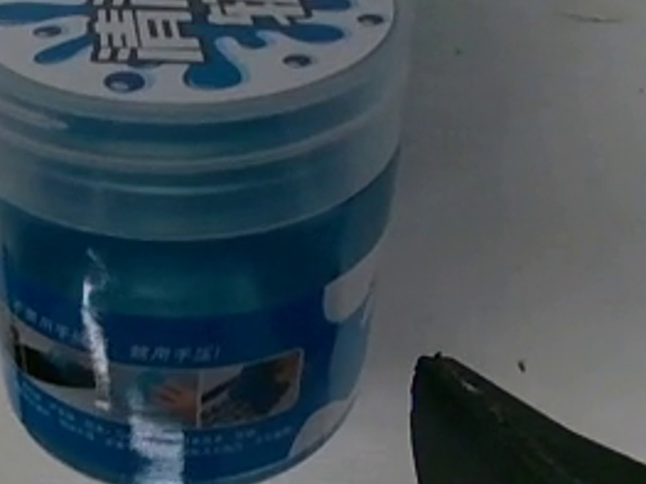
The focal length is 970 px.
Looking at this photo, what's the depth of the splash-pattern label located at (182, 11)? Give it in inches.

The depth is 5.0 inches.

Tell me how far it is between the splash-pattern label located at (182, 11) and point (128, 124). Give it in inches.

They're about 1.0 inches apart.

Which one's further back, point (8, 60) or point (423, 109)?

Point (423, 109), it's more distant.

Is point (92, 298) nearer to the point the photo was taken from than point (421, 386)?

yes

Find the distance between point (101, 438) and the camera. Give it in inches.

Its depth is about 5.6 inches.

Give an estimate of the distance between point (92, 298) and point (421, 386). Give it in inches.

They're about 2.1 inches apart.

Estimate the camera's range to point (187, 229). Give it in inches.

4.6 inches or so.

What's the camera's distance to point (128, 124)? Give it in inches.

Around 4.3 inches.

